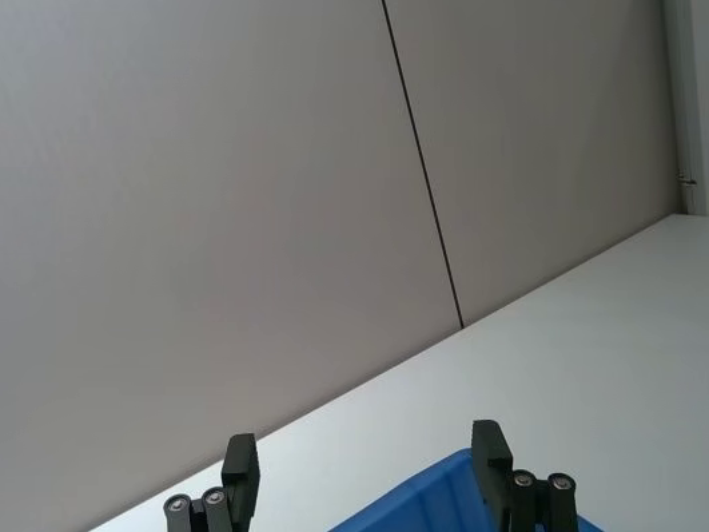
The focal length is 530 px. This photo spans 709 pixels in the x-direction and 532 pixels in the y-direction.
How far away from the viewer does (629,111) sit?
74.8 centimetres

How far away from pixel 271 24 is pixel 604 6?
0.463m

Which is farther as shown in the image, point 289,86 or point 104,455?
point 289,86

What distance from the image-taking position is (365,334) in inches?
23.25

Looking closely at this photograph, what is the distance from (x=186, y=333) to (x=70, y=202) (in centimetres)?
15.4

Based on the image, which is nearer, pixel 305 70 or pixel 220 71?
pixel 220 71

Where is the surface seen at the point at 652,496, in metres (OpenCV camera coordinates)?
(0.199, 0.154, 0.356)

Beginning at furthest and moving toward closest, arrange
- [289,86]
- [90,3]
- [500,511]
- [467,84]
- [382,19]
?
[467,84], [382,19], [289,86], [90,3], [500,511]

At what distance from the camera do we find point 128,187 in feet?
1.489

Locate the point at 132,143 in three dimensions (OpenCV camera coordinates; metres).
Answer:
(-0.194, -0.107, 0.451)

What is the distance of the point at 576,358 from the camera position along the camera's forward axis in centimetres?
52.9

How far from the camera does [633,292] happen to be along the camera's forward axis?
0.624m

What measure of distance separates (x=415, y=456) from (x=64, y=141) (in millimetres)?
397

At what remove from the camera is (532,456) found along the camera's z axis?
1.372 ft

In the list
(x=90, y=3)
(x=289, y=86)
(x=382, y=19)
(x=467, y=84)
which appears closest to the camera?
(x=90, y=3)

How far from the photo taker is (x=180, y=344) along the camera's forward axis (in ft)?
1.605

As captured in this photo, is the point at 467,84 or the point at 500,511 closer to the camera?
the point at 500,511

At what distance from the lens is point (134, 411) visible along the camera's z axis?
0.475 meters

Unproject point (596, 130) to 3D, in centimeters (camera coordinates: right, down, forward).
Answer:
(32.7, -18.4, 72.2)

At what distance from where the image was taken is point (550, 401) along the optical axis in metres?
0.475

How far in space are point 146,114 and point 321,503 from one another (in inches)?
14.27

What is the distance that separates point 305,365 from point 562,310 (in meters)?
0.310

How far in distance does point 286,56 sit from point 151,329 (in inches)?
11.37
